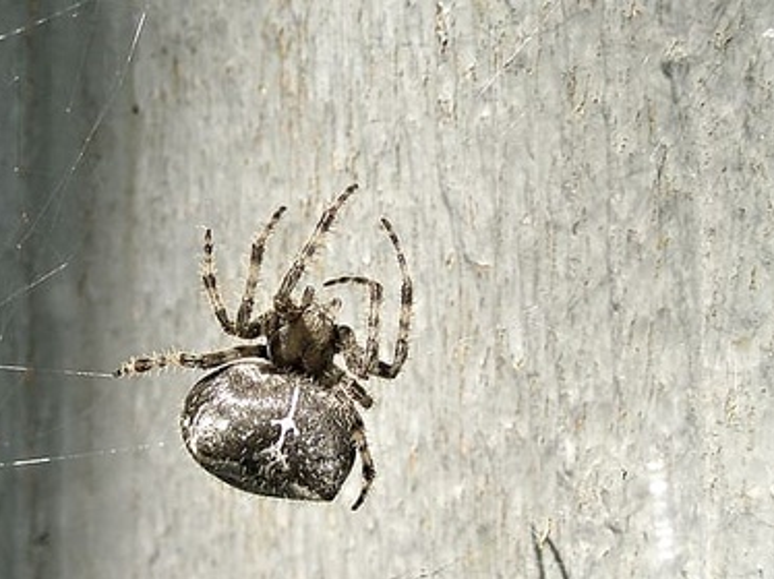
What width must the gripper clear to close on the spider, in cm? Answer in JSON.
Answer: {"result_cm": 1.9}
